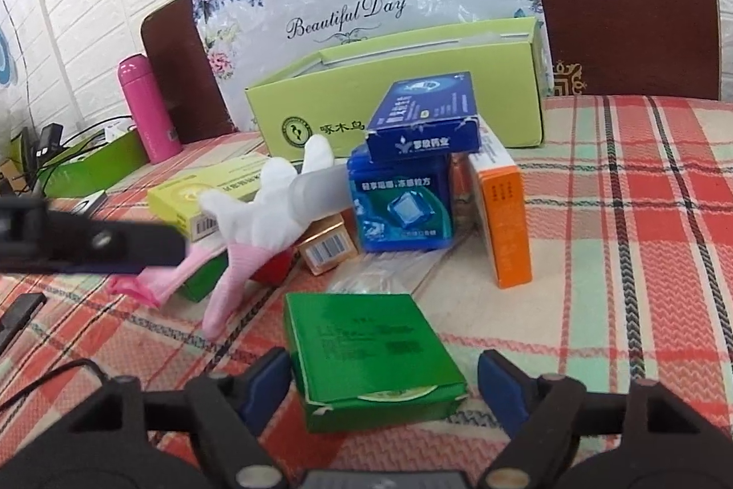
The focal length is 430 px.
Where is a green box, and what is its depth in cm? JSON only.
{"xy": [370, 365], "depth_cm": 13.1}
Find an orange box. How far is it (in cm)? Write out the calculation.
Pixel: (494, 172)
Edges: (476, 206), (523, 197)
Apparent size = √((523 − 476)² + (206 − 197)²) = 48 px
Physical size ≈ 2.2 cm
Depth = focal length × physical size ÷ apparent size = 430 × 2.2 ÷ 48 = 19.7 cm
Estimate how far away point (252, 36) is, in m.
0.528
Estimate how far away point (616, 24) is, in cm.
35.9
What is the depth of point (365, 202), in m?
0.233
